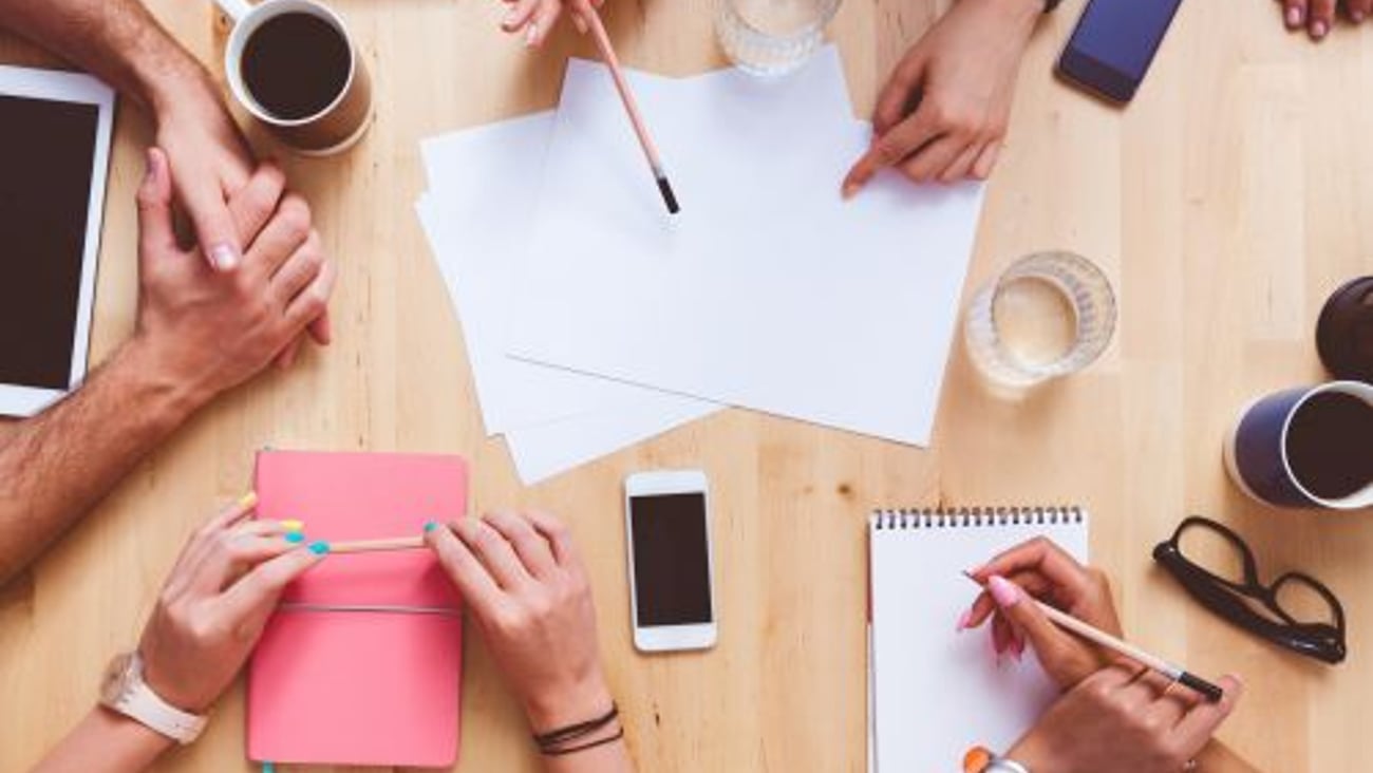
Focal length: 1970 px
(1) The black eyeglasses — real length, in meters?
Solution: 0.14
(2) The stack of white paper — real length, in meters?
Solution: 0.35
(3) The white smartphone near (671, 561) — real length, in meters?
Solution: 0.12
